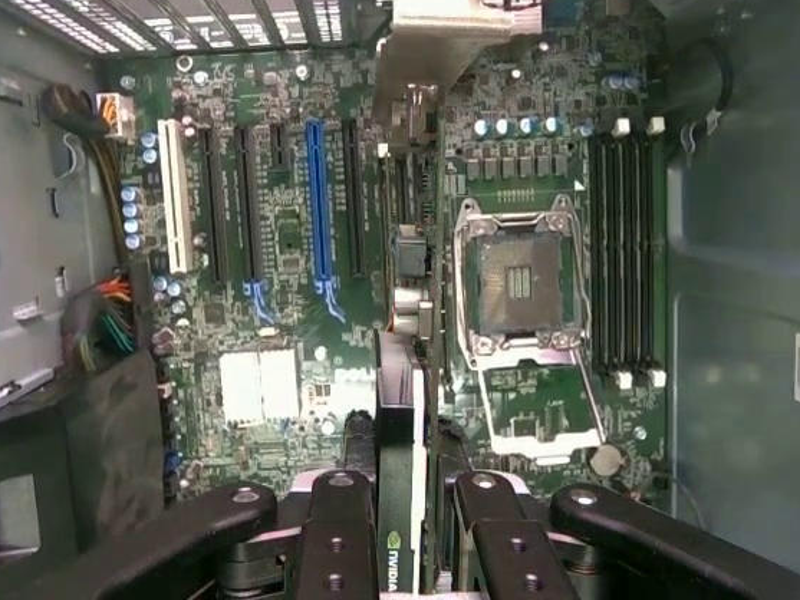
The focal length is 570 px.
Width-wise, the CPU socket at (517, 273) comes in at 3 in.
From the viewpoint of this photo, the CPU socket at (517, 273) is 13 in away.
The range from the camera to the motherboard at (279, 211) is 13 in.
